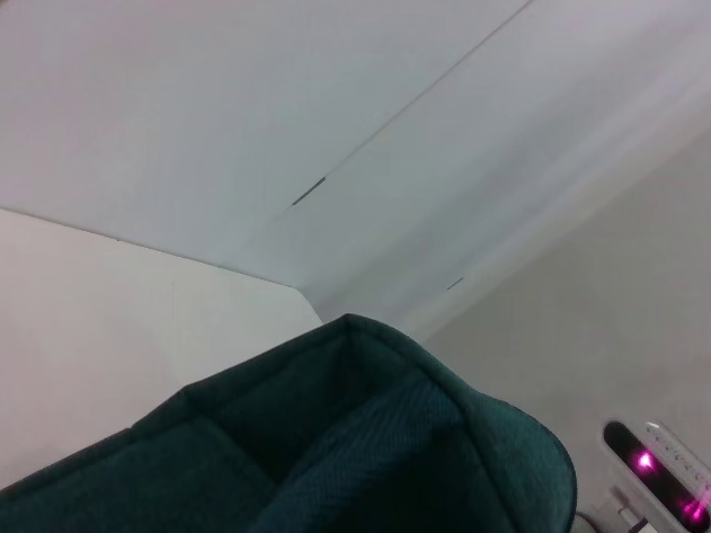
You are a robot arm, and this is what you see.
Quick one: point column 604, row 74 nearer the lens than point column 602, row 274? Answer in JSON.
Answer:
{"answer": true}
How far is point column 604, row 74 away from point column 49, row 380, in millimeters? Answer in JSON.
Answer:
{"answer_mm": 746}
Point column 49, row 380: more than 200mm from the lens or not? Answer in JSON.
Answer:
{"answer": true}
Find the difference in distance from the camera, point column 598, row 205 versus point column 195, row 272. Answer in millimeters. Answer in JSON.
Answer:
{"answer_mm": 862}
What's the z-distance of point column 567, row 43 from the camera, in millimeters? Answer in JSON.
Answer:
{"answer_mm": 734}
Check whether the distance from the camera to point column 522, row 294 exceeds 3000mm. Answer in JSON.
Answer:
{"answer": false}
dist point column 598, row 205 to point column 567, row 43, in millimeters? Answer in JSON.
Answer:
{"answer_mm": 852}
Not the pixel distance, the real one: how far is point column 602, row 274 from point column 522, row 294, in millimeters? Answer in JSON.
Answer:
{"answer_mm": 179}
